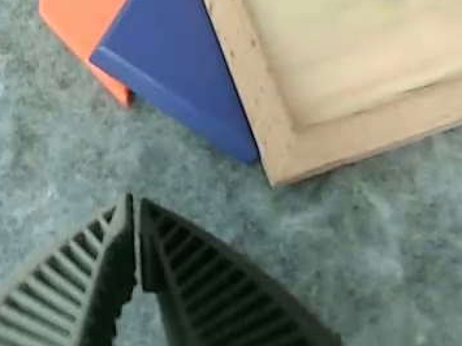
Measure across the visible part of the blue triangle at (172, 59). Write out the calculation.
Actual span ≈ 2.4 cm
Edge pixels: (119, 80), (217, 43)
Span in pixels = √((217 − 119)² + (80 − 43)²) = 105 px
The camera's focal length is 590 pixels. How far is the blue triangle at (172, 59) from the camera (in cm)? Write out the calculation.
Depth = focal length × actual span ÷ span in pixels = 590 × 2.4 ÷ 105 = 13.5 cm
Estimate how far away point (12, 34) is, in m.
0.147
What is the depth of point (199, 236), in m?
0.109
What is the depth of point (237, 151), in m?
0.133
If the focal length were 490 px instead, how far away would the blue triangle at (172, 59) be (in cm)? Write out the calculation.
Depth = focal length × actual span ÷ span in pixels = 490 × 2.4 ÷ 105 = 11.2 cm
